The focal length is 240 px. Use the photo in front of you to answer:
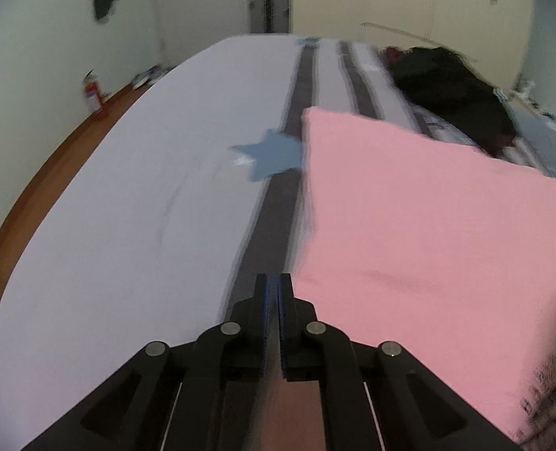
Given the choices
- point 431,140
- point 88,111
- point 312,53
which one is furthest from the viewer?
point 88,111

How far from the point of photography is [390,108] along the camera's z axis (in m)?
0.329

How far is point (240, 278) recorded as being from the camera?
17.2 centimetres

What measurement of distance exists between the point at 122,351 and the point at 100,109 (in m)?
1.742

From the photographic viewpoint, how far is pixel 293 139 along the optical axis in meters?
0.269

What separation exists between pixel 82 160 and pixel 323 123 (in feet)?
4.541

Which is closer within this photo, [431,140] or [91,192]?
[91,192]

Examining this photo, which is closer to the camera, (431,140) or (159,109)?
(431,140)

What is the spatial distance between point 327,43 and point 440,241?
69.0cm

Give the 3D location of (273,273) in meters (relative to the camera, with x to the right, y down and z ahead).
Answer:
(-0.003, 0.034, 0.174)

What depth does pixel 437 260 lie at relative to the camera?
0.566 feet

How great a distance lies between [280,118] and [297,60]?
27.5 cm

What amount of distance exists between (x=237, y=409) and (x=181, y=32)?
2335 mm

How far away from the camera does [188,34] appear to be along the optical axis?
1470mm

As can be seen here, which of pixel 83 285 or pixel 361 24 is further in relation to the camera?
pixel 361 24

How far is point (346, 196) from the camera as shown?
21.0cm

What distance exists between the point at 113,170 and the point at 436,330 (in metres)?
0.369

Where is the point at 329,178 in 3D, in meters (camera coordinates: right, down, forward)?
(0.048, -0.044, 0.224)

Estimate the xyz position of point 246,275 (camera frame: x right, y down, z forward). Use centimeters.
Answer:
(-2.3, 3.6, 17.4)

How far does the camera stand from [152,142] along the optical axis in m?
0.276

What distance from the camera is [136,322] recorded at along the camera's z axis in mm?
150

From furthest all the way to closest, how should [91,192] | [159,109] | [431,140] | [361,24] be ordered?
[361,24]
[159,109]
[431,140]
[91,192]

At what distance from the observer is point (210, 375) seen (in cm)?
5.4
